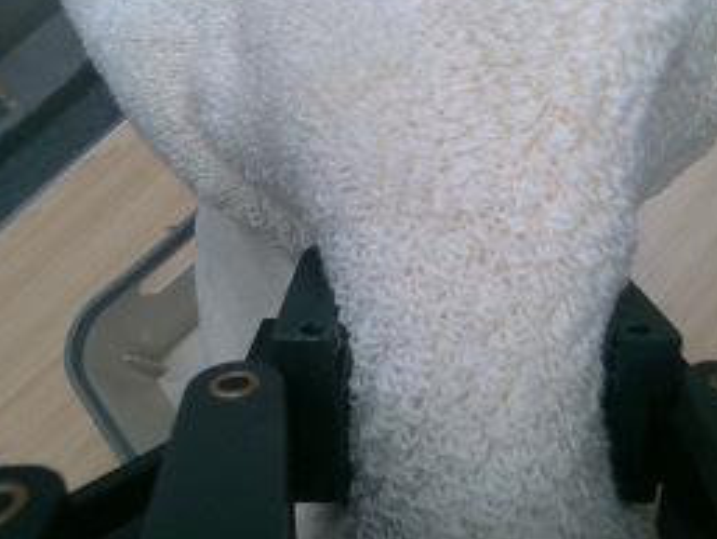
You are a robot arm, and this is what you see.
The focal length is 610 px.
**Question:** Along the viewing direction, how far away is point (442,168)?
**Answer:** Approximately 8.0cm.

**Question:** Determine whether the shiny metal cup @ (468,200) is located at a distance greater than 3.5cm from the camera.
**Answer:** Shiny metal cup not found.

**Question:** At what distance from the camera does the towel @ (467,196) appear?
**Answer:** Approximately 7.9cm.

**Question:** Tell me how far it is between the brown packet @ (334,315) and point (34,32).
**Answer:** Not in frame.

